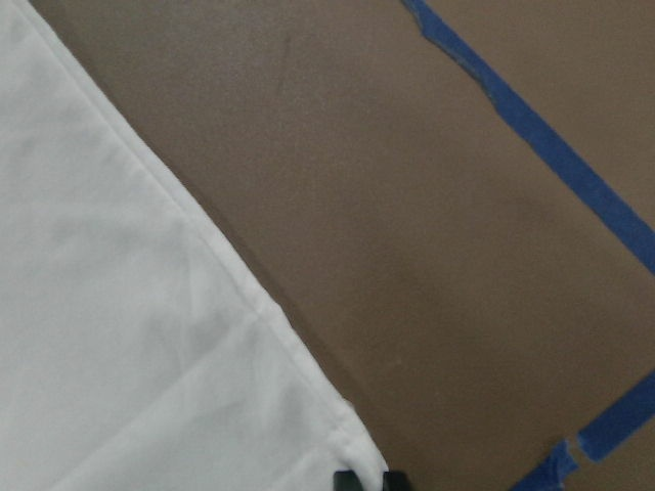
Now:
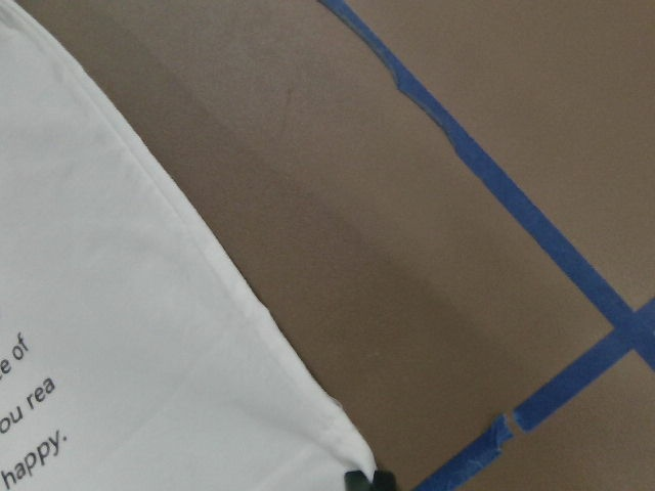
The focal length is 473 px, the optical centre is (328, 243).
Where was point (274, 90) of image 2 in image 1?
[270, 38]
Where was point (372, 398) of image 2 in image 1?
[395, 420]
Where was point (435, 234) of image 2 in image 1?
[473, 212]
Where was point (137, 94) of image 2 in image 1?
[100, 45]
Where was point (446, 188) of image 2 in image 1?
[485, 155]
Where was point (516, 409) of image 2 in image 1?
[581, 433]
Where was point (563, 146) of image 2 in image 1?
[630, 103]
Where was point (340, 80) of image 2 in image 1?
[351, 25]
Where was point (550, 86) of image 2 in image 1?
[610, 30]
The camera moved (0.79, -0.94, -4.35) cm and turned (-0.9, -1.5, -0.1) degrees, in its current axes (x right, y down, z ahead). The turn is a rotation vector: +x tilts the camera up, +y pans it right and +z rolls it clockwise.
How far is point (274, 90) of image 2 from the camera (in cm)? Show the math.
In image 1: (270, 38)
Lens distortion: small
Corrected for the turn = (270, 38) rotated by (0.9, 1.5, 0.1) degrees = (283, 30)
Shift in y = 30 − 90 = -60 px
Pixels from centre = 30 − 243 = -213 px
Depth = (focal length × move down − pixels from centre × move ahead) / shift = (473 × (-0.94) − (-213) × (-4.35)) / (-60) = (-444.62 − 926.55) / (-60) = -1371.17 / (-60) = 22.9 cm
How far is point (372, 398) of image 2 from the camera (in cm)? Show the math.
In image 1: (395, 420)
Lens distortion: small
Corrected for the turn = (395, 420) rotated by (0.9, 1.5, 0.1) degrees = (407, 412)
Shift in x = 407 − 372 = 35 px
Pixels from centre = 407 − 328 = 79 px
Depth = (focal length × move right − pixels from centre × move ahead) / shift = (473 × 0.79 − 79 × (-4.35)) / 35 = (373.67 − (-343.65)) / 35 = 717.32 / 35 = 20.5 cm
